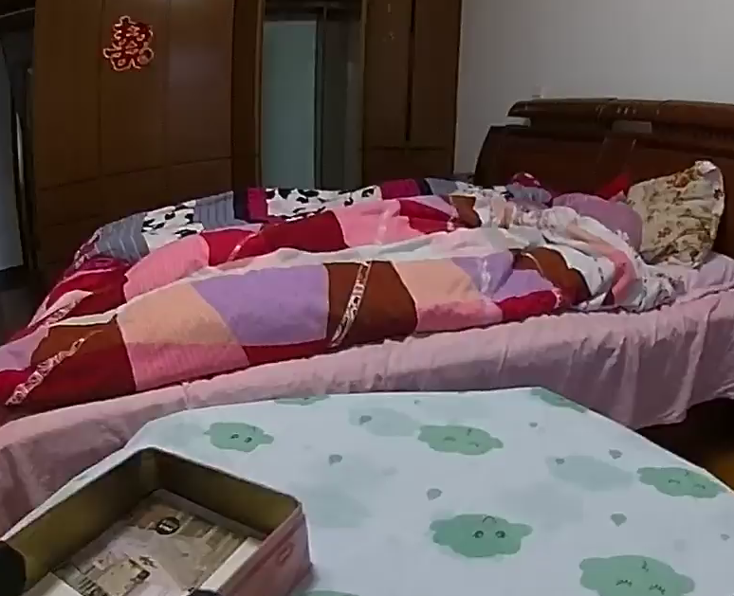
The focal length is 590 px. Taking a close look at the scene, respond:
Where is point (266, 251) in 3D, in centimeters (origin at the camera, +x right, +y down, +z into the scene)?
(-23.2, -11.1, 132.4)

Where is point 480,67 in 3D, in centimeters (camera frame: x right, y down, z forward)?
(64.0, -147.8, 342.6)

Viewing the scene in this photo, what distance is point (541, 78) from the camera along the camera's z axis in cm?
286.6

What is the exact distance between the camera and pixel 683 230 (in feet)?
5.18

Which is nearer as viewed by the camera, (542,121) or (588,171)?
(588,171)

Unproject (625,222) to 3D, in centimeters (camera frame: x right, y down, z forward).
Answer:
(77.3, -26.0, 165.5)

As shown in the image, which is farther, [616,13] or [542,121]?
[542,121]

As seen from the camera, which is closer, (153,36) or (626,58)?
(626,58)

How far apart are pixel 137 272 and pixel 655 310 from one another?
4.119 feet

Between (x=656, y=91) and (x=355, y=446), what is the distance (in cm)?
228.2

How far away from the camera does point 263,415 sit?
52.4 cm

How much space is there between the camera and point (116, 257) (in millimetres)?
1734

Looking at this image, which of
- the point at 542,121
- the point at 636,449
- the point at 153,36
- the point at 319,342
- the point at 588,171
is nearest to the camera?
the point at 636,449

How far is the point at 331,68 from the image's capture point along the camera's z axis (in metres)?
3.89

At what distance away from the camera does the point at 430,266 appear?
1279 mm

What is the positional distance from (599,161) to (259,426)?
2089 millimetres

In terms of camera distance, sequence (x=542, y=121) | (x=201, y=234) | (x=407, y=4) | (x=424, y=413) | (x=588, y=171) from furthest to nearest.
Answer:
1. (x=407, y=4)
2. (x=542, y=121)
3. (x=588, y=171)
4. (x=201, y=234)
5. (x=424, y=413)

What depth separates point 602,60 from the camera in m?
2.41

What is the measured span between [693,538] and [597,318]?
3.353 ft

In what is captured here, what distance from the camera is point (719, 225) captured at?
161.3 cm

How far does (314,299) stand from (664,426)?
984mm

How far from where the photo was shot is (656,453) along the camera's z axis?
421 millimetres

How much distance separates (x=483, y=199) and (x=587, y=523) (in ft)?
5.27
